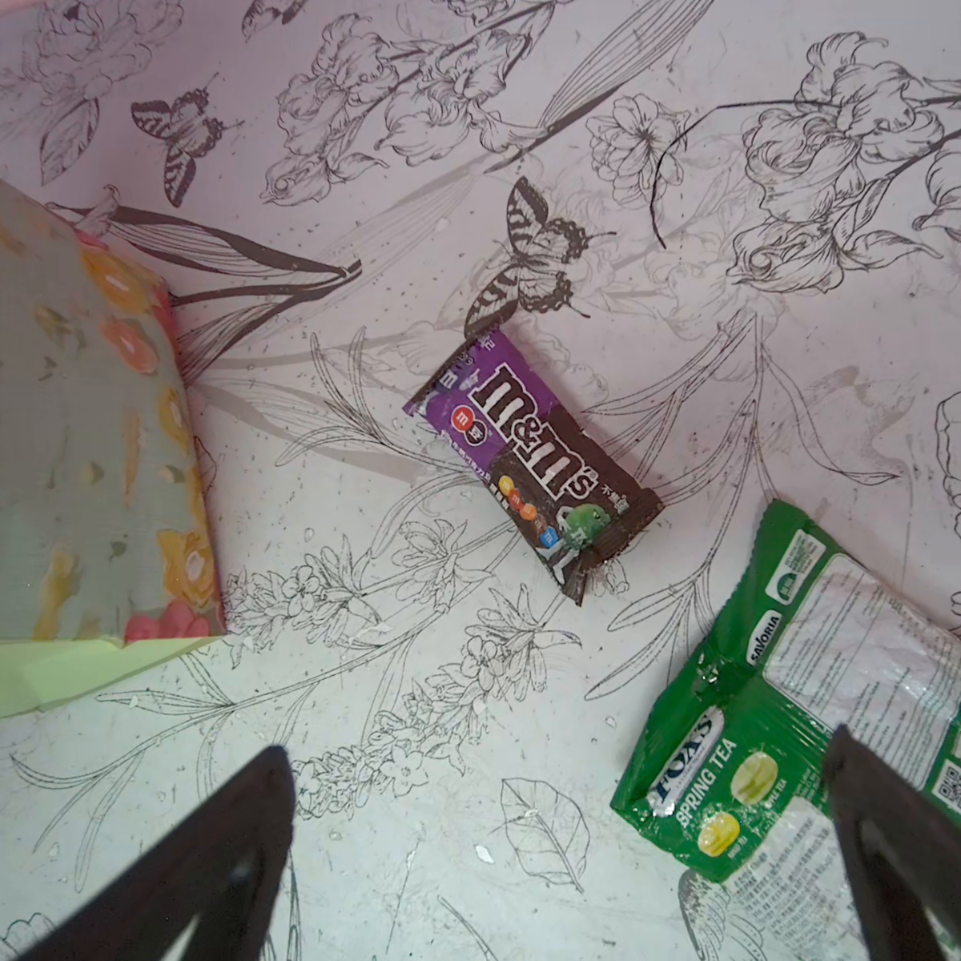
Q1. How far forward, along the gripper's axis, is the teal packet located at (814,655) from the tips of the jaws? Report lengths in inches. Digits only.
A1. 3.5

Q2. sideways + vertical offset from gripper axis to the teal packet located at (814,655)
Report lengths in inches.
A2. 3.7 to the right / 2.3 down

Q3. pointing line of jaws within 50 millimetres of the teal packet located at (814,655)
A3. No.

